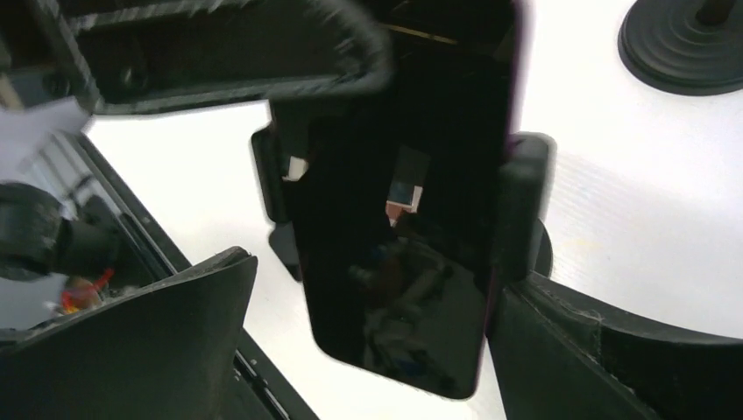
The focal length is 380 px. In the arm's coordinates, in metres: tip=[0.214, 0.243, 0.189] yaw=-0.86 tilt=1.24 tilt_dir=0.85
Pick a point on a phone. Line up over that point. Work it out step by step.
Phone: at (380, 164)
Where the gripper would land: (362, 254)
Error right in the picture ≈ 0.024 m
Error up in the picture ≈ 0.015 m
Picture right, in the arm's axes = (cos(yaw), sin(yaw)) = (cos(-0.86), sin(-0.86)) = (0.652, -0.758)
Picture up, in the arm's axes = (-sin(yaw), cos(yaw)) = (0.758, 0.652)
Move = error right · picture right + error up · picture up = 0.024 · (0.652, -0.758) + 0.015 · (0.758, 0.652) = (0.027, -0.008) m
New position = tip + move = (0.214, 0.243) + (0.027, -0.008) = (0.241, 0.235) m
Length of the move = √(0.027² + (-0.008)²) = 0.028 m
Lined up before moving (within 0.02 m)? 0.028 ≥ 0.02, so no
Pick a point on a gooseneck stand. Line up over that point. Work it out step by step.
Gooseneck stand: at (682, 34)
Where the gripper would land: (362, 254)
Error right in the picture ≈ 0.202 m
Error up in the picture ≈ 0.197 m
Picture right, in the arm's axes = (cos(yaw), sin(yaw)) = (cos(-0.86), sin(-0.86)) = (0.652, -0.758)
Picture up, in the arm's axes = (-sin(yaw), cos(yaw)) = (0.758, 0.652)
Move = error right · picture right + error up · picture up = 0.202 · (0.652, -0.758) + 0.197 · (0.758, 0.652) = (0.281, -0.025) m
New position = tip + move = (0.214, 0.243) + (0.281, -0.025) = (0.495, 0.218) m
Length of the move = √(0.281² + (-0.025)²) = 0.282 m
Lined up before moving (within 0.02 m)? 0.282 ≥ 0.02, so no
